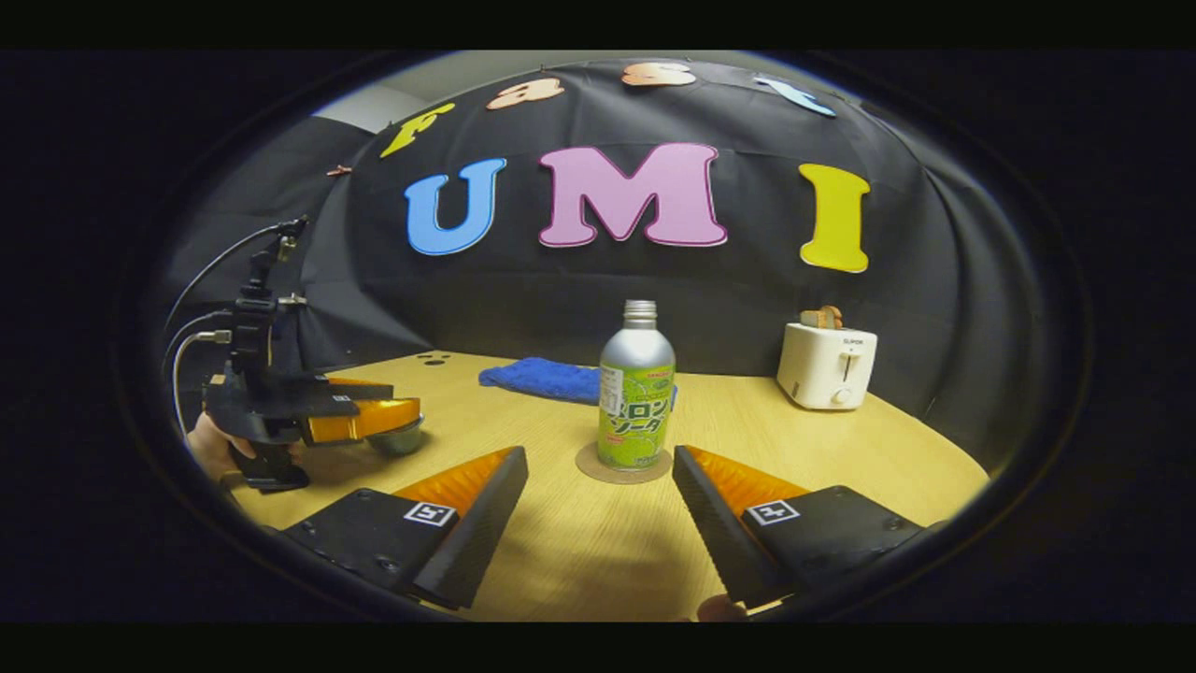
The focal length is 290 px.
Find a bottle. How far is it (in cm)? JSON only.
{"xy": [637, 363], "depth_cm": 23.0}
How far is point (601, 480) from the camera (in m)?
0.24
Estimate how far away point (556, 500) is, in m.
0.20
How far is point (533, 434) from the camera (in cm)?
32.3
